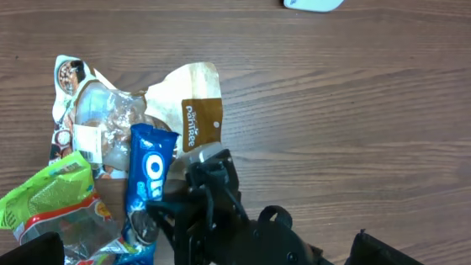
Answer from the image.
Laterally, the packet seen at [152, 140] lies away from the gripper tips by 6 cm left.
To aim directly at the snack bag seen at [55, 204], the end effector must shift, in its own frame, down.
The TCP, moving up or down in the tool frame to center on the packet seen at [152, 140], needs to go 6 cm down.
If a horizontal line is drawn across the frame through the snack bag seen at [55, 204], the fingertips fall below it.
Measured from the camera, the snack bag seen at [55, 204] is 31 cm away.
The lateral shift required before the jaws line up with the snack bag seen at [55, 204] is 17 cm left.
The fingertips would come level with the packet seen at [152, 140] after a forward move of 23 cm.
